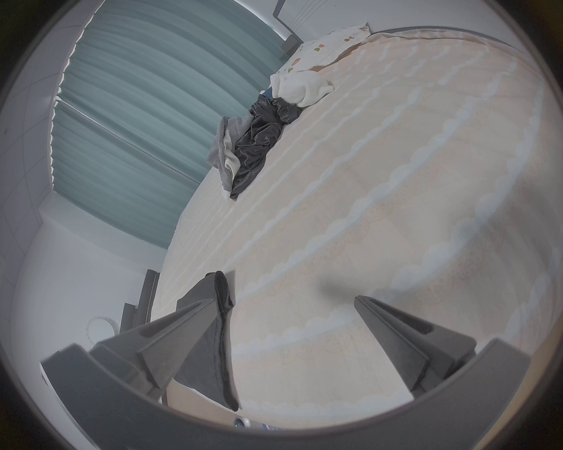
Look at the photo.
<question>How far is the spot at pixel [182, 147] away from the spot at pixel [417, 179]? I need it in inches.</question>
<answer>73.1 inches</answer>
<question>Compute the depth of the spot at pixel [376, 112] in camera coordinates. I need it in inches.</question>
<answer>6.5 inches</answer>
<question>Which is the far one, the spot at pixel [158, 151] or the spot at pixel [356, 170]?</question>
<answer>the spot at pixel [158, 151]</answer>
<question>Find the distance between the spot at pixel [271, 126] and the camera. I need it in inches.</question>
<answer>14.0 inches</answer>
